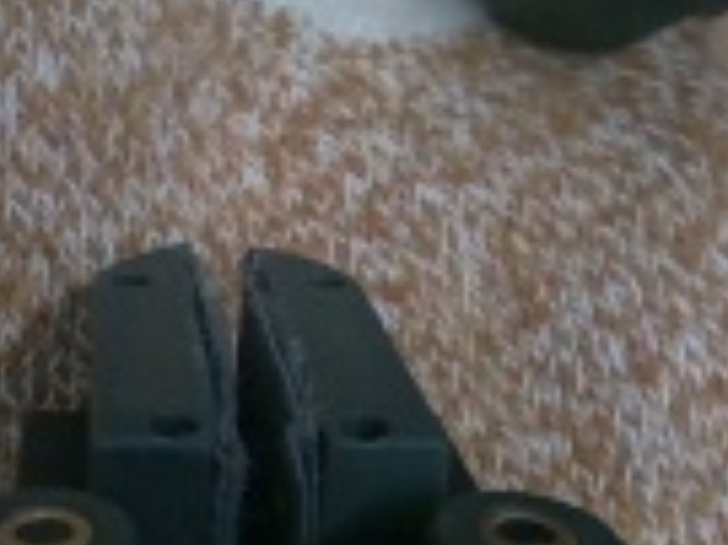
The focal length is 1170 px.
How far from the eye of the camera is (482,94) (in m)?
0.130

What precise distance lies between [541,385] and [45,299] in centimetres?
5.1

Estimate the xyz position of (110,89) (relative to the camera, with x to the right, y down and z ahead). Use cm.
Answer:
(-2.3, -1.6, 10.3)

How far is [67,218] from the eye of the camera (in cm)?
9.9

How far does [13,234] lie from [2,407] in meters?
0.015

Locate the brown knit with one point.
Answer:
(99, 13)

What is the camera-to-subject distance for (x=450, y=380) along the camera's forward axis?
11.7cm

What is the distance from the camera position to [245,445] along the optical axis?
3.48 inches

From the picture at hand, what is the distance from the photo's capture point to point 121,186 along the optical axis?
102mm

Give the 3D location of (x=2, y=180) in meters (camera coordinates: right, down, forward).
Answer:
(-0.031, -0.008, 0.098)

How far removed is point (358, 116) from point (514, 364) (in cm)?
2.9

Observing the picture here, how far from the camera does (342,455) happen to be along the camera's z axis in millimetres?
77

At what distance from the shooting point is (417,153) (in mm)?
125

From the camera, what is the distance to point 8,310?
0.097m

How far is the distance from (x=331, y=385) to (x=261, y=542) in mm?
13
